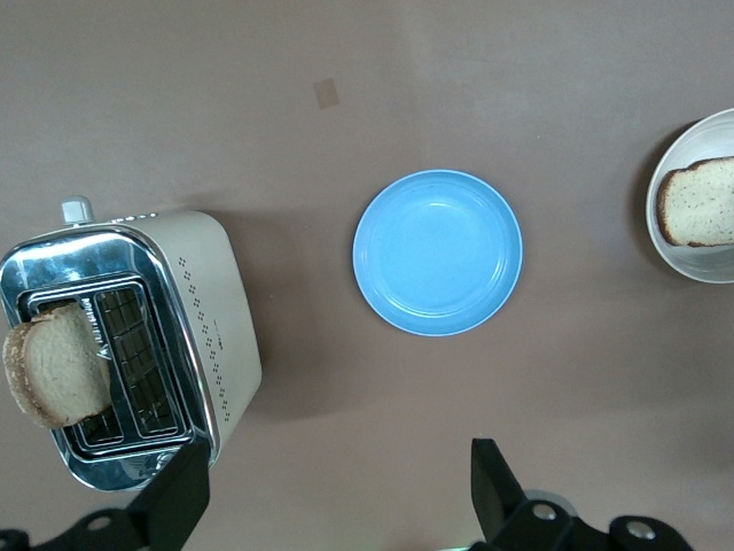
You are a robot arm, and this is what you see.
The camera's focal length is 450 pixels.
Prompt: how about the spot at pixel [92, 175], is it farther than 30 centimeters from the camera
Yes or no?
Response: yes

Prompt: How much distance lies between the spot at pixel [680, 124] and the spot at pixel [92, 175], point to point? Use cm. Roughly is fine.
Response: 70 centimeters

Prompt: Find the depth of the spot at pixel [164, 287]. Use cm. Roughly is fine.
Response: 38 centimeters

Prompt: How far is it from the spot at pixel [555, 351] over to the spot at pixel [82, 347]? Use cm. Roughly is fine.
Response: 53 centimeters

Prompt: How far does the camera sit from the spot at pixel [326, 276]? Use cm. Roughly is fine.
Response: 56 centimeters

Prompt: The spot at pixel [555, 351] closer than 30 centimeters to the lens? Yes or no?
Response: no

